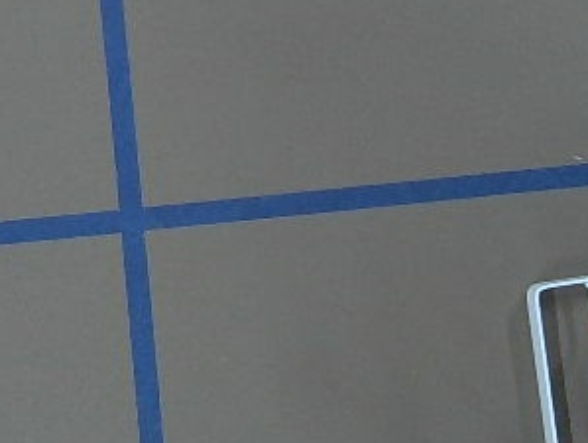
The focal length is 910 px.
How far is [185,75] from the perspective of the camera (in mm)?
403

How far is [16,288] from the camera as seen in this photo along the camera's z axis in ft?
1.317

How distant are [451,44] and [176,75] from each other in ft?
0.404

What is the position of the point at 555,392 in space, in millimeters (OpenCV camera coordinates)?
(115, 75, 398)

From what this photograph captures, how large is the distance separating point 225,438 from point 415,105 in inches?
6.61

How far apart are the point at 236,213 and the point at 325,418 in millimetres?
97

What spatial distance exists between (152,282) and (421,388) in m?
0.126

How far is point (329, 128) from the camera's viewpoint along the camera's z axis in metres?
0.403

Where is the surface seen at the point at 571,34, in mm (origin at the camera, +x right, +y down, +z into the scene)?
(124, -84, 404)

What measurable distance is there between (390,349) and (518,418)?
0.209ft

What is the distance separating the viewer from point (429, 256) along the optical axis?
1.316 ft

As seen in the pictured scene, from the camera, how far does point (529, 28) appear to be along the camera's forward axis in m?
0.404

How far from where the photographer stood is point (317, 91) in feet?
1.323

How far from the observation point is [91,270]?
402mm

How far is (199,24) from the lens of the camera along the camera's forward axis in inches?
15.90

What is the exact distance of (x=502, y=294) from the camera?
1.314 feet

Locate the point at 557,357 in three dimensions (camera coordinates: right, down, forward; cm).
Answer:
(11.6, 6.0, 39.9)

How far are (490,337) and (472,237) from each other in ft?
0.147
